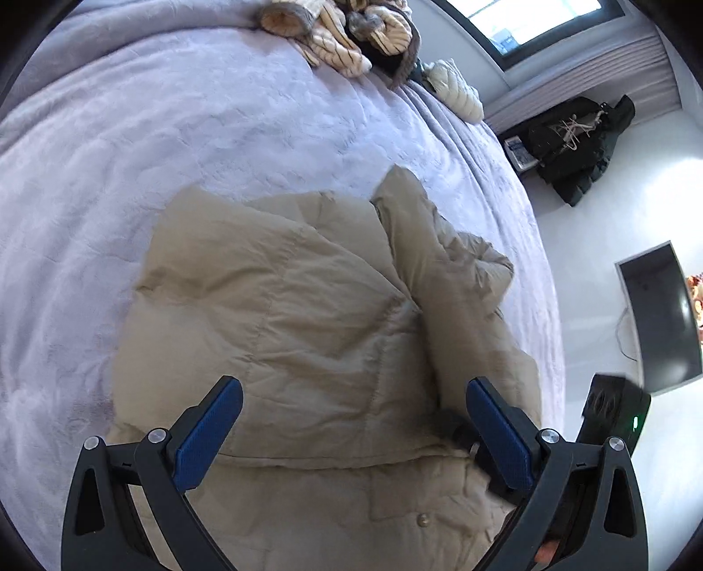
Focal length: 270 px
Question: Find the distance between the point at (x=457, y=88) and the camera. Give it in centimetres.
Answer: approx. 65.9 centimetres

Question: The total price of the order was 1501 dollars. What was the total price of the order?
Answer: The total price of the order was 1501 dollars.

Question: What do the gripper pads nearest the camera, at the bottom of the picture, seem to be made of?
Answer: Blue rubber or soft plastic

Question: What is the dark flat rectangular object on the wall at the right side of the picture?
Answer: A television screen

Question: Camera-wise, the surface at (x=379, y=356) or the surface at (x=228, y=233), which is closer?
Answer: the surface at (x=228, y=233)

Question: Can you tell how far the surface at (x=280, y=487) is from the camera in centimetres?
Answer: approx. 15.5 centimetres

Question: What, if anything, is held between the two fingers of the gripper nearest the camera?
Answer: Nothing is gripped between them

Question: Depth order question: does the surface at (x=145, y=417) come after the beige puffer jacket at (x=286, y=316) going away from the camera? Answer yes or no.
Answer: no

